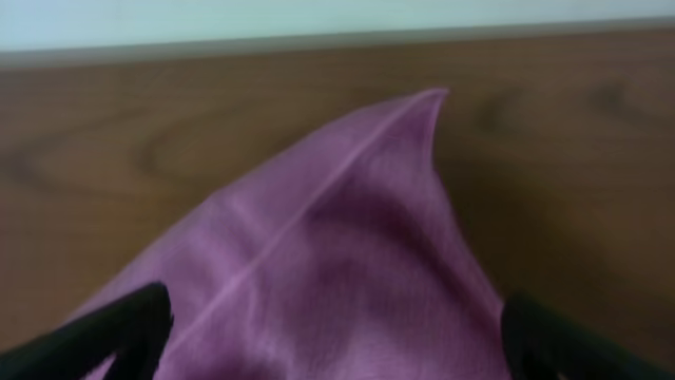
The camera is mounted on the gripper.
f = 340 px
### How far must I translate sideways so my jaws align with the cloth at (317, 268)? [centimetres]
left: 1.0

### How much farther forward along the gripper's pointing direction is the cloth at (317, 268) than the fingertips? [centimetres] Digits only.
9.2

